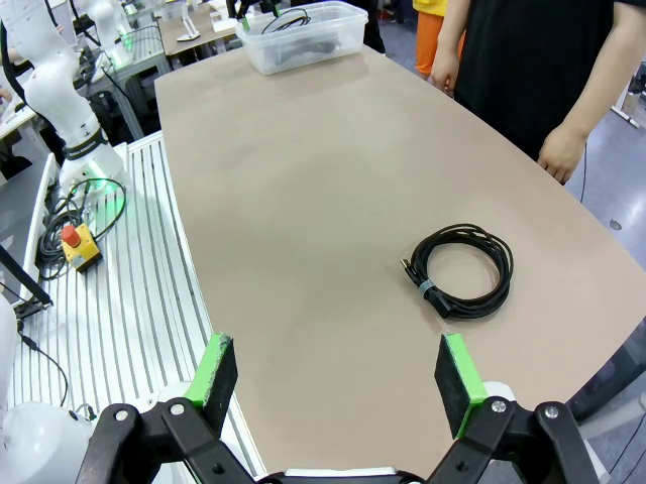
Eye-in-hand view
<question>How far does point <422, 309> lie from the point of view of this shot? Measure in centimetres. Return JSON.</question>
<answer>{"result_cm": 42.8}</answer>
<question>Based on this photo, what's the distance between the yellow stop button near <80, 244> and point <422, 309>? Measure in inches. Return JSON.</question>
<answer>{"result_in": 27.8}</answer>
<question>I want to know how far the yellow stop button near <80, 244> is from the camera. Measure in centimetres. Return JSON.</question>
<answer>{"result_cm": 67.8}</answer>
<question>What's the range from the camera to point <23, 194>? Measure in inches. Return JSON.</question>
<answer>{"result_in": 32.1}</answer>
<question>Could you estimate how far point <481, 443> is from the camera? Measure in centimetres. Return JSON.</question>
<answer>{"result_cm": 7.6}</answer>
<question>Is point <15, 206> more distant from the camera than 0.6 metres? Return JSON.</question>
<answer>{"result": true}</answer>
